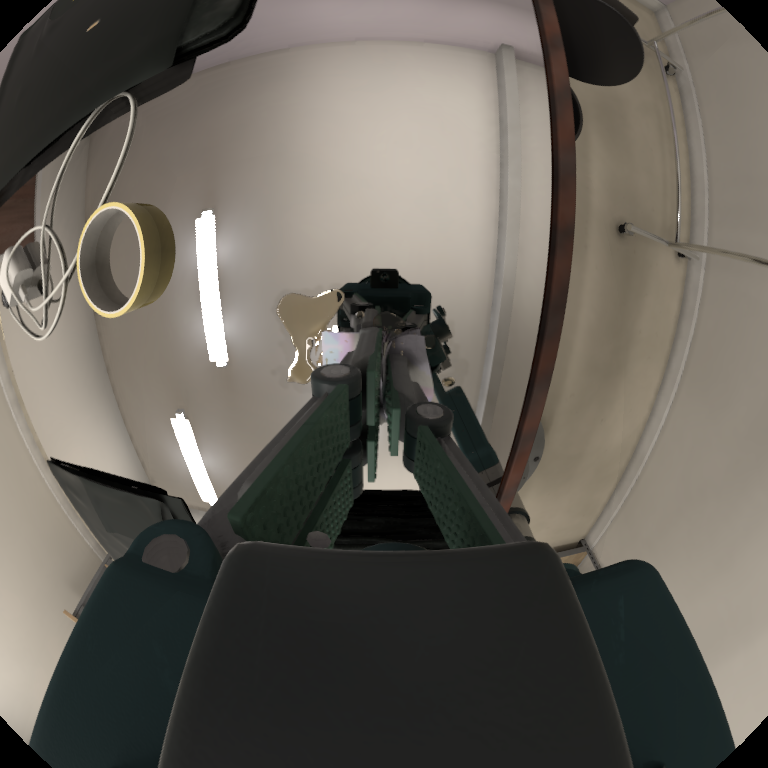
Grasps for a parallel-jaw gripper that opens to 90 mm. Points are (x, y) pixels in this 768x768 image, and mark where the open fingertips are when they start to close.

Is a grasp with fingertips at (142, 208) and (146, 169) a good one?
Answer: No

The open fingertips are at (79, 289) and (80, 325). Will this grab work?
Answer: No

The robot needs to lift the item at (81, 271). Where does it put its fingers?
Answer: [[119, 227], [121, 189]]

